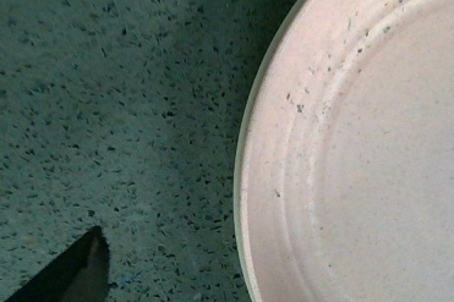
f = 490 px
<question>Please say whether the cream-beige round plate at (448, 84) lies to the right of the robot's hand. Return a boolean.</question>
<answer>True</answer>
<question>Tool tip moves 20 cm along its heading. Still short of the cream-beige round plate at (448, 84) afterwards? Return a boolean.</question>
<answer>False</answer>
